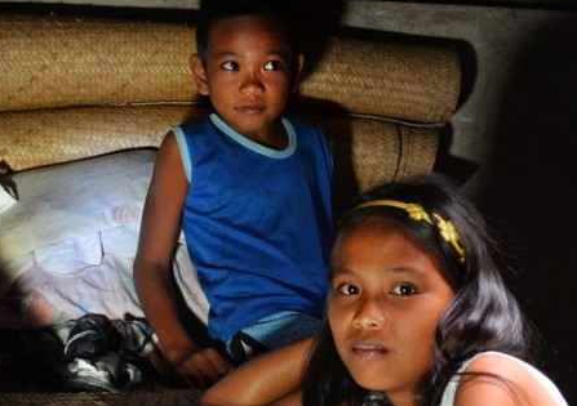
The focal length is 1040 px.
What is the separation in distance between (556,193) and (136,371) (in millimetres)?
1628

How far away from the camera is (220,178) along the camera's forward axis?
2466mm

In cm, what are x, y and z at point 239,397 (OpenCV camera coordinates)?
(-9, 34, 183)

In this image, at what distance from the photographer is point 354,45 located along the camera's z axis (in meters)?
2.90

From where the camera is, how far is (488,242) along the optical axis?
1.70 meters

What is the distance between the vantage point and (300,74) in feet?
9.17

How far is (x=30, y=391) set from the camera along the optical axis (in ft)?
7.36

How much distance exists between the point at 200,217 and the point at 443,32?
1.13 metres

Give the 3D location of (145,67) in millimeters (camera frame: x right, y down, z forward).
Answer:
(-374, -353, 2700)

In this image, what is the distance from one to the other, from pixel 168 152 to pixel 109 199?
182 mm

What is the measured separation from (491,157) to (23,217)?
152cm

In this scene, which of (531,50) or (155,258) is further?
(531,50)

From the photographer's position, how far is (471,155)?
10.8 ft

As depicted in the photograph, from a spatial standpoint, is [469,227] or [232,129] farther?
[232,129]

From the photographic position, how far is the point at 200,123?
2.52 meters

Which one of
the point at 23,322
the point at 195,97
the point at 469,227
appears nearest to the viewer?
the point at 469,227

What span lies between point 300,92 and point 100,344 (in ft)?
2.98

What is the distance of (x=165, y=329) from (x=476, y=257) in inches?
36.9

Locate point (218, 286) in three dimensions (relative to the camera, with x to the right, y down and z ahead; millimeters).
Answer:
(-166, 199, 2465)

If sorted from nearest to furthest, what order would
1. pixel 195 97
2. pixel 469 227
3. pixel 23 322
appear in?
pixel 469 227
pixel 23 322
pixel 195 97

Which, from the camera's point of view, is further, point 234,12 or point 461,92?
point 461,92

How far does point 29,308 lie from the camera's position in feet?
7.84

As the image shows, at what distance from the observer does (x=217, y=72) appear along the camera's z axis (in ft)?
8.08
